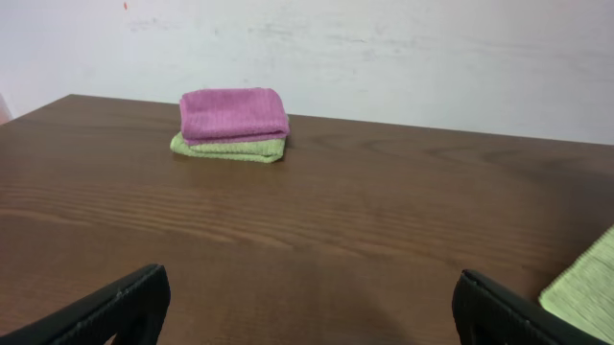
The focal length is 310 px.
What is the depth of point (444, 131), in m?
0.601
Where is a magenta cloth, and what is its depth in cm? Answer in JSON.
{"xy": [228, 115], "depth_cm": 46.7}
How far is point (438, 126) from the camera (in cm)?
64.1
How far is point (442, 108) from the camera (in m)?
0.621
